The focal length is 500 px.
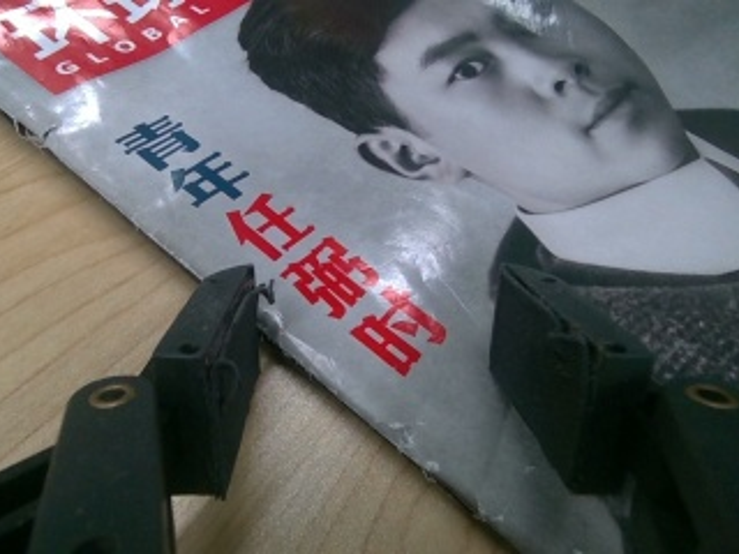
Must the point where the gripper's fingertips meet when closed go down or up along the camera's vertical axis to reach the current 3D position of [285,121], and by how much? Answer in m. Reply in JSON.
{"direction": "up", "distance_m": 0.052}

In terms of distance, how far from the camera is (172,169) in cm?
12.8

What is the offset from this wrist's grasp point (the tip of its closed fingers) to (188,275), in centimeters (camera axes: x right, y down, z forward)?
(-4.2, -0.8, 0.3)

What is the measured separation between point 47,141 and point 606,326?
137 mm

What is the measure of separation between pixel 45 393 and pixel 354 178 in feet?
0.293

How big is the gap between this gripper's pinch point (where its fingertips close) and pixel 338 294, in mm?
8

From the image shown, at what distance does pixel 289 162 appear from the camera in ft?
0.443

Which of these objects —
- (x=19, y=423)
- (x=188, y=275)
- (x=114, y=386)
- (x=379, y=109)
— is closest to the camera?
(x=114, y=386)

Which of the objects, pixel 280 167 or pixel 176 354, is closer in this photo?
pixel 176 354

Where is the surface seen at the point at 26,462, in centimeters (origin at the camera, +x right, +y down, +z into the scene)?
(-4.3, 2.3, 5.8)

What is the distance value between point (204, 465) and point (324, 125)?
10.4 centimetres

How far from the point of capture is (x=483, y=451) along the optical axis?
0.103m

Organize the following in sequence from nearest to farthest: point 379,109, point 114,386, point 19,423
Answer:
point 114,386, point 19,423, point 379,109

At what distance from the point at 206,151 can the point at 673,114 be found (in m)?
0.139

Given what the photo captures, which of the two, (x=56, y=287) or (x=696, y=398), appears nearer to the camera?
(x=696, y=398)

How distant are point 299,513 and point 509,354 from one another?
0.049m

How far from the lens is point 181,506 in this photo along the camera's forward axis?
0.092 metres

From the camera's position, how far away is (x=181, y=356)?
0.212 ft

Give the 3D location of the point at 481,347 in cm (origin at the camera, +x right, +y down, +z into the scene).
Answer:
(2.1, 1.4, 10.0)

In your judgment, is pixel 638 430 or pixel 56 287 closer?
pixel 638 430

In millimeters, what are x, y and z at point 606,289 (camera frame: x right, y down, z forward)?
(49, 3, 109)

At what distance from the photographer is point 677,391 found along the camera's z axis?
2.62 inches

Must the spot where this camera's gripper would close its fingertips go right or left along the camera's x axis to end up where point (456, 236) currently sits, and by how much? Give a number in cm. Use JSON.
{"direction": "right", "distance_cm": 2.0}

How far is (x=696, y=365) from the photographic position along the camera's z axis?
0.333ft

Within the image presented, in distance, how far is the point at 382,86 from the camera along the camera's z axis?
155 millimetres

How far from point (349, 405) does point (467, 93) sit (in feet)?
0.342

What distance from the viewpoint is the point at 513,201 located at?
128mm
